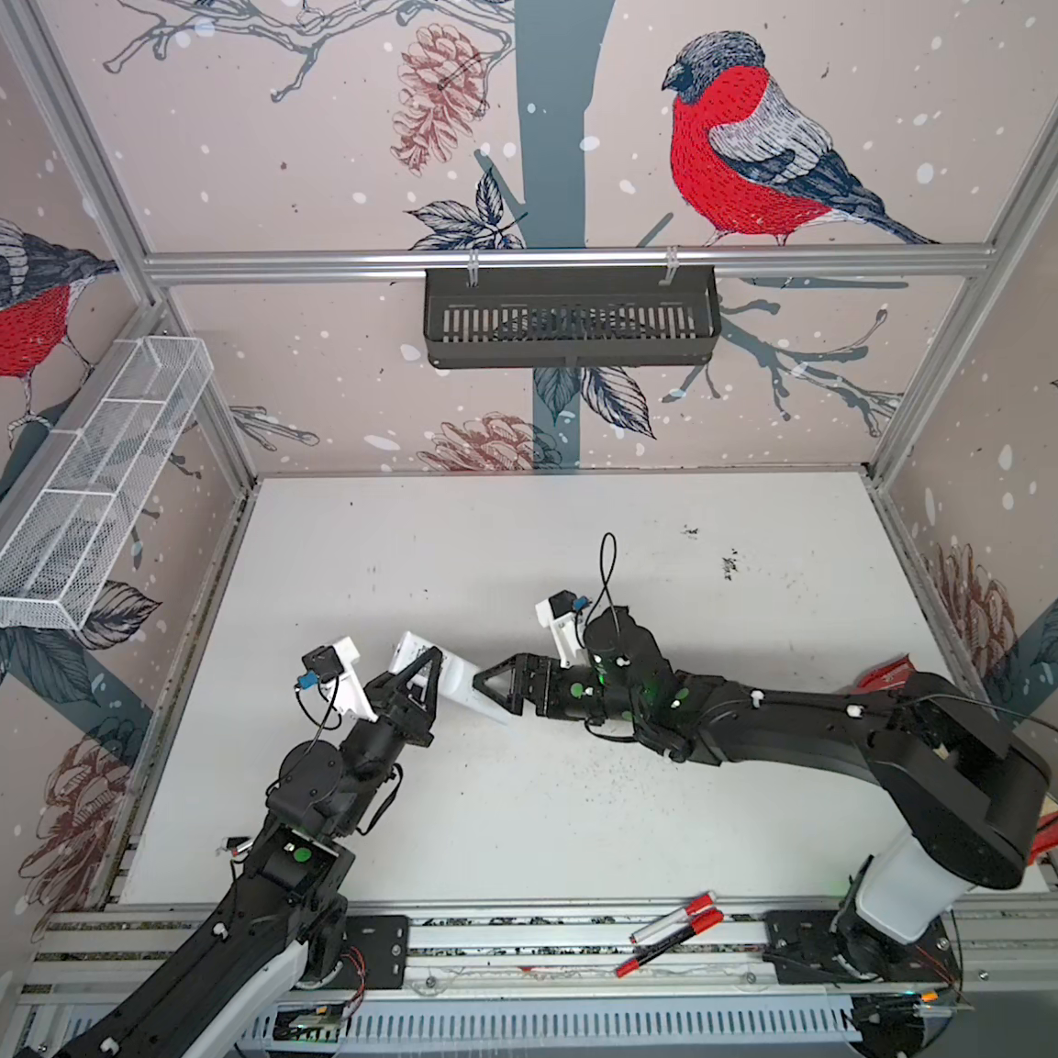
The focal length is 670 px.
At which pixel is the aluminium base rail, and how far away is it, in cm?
(595, 979), 73.5 cm
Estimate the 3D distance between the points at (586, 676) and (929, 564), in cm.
74.3
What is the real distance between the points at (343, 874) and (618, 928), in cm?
33.7
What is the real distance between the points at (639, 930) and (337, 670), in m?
0.462
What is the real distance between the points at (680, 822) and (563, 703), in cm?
25.3
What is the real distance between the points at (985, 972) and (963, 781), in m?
0.455
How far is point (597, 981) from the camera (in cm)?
73.5
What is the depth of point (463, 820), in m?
0.861
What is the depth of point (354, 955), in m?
0.740
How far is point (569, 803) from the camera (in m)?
0.861
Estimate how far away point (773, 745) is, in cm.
57.7
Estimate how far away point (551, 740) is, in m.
0.914
